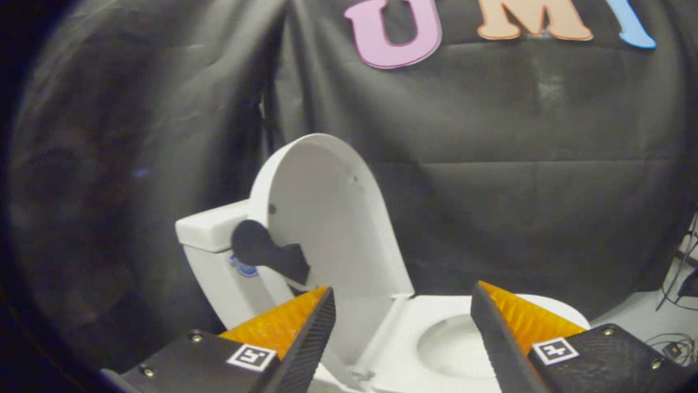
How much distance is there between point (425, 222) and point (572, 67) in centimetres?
67.9

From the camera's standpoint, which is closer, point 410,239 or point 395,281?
point 395,281

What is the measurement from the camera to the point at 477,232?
0.668 m

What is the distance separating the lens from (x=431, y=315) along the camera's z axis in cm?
47.0

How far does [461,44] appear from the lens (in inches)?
22.95

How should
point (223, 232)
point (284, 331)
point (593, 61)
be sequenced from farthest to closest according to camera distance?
point (593, 61) → point (223, 232) → point (284, 331)

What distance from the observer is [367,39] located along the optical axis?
724mm

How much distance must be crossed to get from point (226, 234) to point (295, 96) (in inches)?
26.31

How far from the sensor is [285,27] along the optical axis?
0.786 meters

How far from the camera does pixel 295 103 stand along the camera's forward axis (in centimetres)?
80.6

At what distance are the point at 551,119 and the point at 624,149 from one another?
240 millimetres

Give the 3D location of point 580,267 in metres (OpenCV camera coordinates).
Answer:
(0.635, 0.246, 0.513)

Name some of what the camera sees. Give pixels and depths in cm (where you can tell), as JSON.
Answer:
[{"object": "white tank", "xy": [210, 232], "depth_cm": 26.9}, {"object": "seat", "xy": [405, 349], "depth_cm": 39.7}, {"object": "white toilet", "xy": [437, 390]}]

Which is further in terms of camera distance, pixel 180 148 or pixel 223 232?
pixel 180 148

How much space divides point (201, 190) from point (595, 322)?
4.299ft

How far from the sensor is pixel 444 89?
64.1 centimetres

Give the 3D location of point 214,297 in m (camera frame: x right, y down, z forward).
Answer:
(-0.196, 0.159, 0.313)

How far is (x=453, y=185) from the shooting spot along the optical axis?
67.7cm
